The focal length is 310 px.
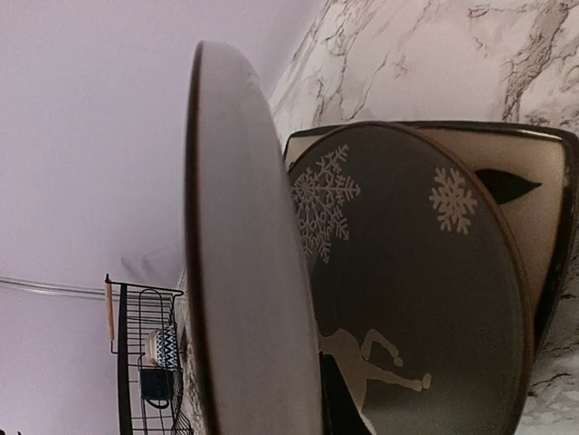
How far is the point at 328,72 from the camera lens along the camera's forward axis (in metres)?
0.241

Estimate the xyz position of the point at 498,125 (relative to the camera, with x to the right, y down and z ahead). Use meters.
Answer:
(0.081, -0.033, 0.094)

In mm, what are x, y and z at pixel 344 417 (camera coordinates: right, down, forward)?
(14, 47, 61)

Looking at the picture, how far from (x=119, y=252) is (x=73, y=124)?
402 millimetres

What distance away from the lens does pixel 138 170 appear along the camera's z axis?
463 mm

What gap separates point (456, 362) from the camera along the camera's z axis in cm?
9.1

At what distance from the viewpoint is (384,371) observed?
0.127 m

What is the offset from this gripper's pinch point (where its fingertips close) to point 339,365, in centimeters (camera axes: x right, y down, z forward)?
(3.1, 3.1, 6.4)

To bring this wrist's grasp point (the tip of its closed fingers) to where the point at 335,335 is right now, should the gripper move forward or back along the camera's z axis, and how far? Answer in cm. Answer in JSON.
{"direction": "forward", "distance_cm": 7.1}

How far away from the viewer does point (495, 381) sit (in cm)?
7.4

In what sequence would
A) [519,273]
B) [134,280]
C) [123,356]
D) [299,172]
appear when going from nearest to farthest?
1. [519,273]
2. [299,172]
3. [123,356]
4. [134,280]

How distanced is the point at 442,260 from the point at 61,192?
0.586 metres

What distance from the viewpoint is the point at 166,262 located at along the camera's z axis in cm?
75.1

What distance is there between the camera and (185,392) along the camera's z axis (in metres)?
0.651

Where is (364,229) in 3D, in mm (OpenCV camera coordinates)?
(41, 7, 151)

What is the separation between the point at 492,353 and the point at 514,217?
0.155 feet

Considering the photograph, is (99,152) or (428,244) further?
(99,152)

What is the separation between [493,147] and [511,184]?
1.6 cm

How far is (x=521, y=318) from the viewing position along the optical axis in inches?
2.74

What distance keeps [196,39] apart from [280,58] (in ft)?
0.323

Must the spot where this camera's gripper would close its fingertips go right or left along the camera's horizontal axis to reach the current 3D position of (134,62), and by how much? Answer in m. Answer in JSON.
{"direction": "left", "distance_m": 0.172}

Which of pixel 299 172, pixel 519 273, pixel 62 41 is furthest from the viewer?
pixel 62 41

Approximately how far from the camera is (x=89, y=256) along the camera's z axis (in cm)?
68.3

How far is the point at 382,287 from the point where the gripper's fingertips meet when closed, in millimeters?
65

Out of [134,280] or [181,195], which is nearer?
[181,195]

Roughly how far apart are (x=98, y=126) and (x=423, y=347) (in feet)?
1.454

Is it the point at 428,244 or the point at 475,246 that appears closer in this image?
the point at 475,246
